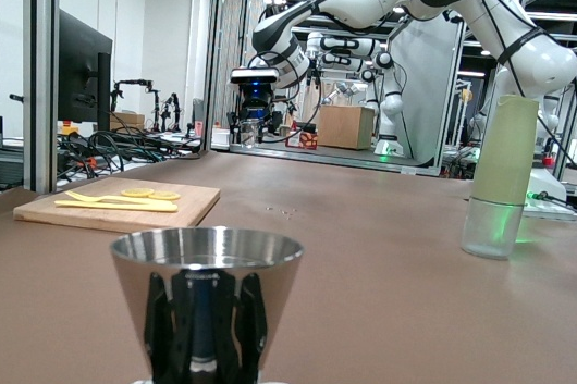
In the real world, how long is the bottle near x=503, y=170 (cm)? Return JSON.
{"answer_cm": 23.4}
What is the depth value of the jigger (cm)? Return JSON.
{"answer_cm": 9.2}
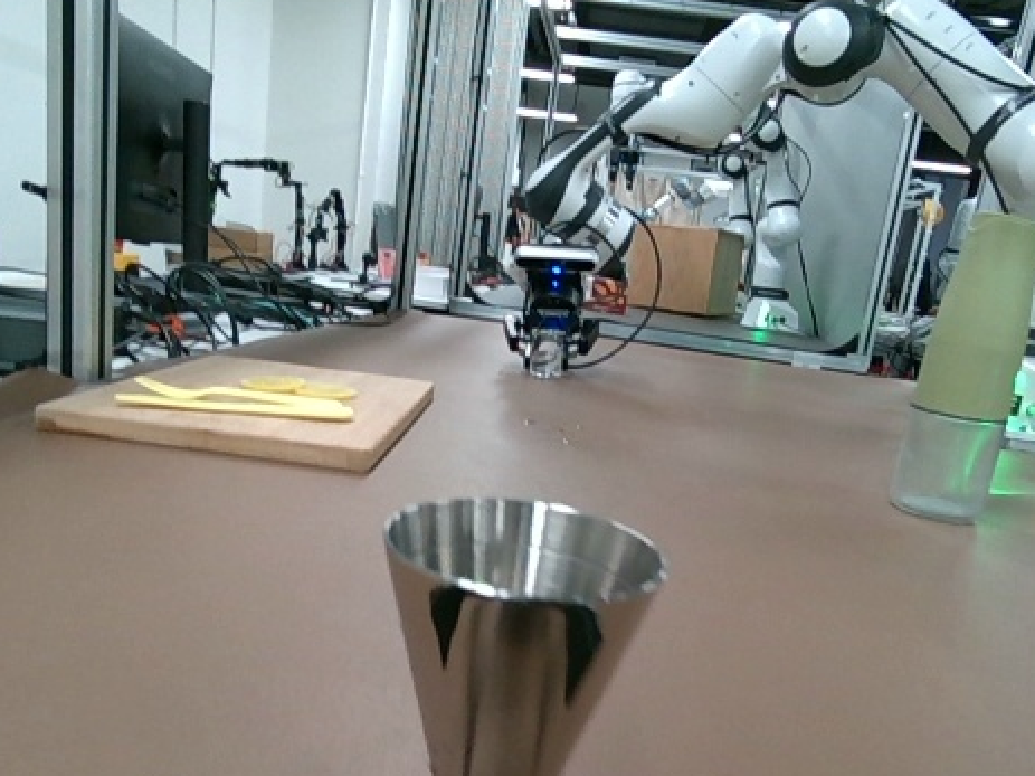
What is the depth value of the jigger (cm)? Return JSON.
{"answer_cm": 13.0}
